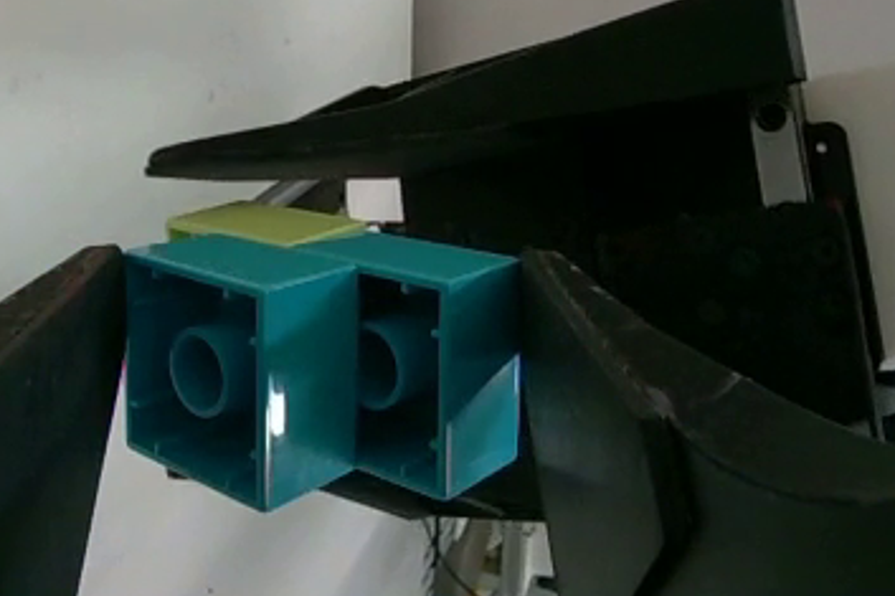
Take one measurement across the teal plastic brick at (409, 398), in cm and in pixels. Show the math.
Real size ~ 3.6 cm
Edge pixels: (409, 239), (409, 488)
Size in pixels = 488 - 239 = 249 px
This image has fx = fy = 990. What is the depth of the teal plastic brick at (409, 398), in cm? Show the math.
Distance from the camera = focal length * real size / size in pixels = 990 * 3.6 / 249 = 14.3 cm
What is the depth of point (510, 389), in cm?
14.6
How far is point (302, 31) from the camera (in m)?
0.613
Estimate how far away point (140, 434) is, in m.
0.147
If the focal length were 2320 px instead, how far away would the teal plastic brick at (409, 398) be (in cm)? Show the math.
Distance from the camera = focal length * real size / size in pixels = 2320 * 3.6 / 249 = 33.5 cm
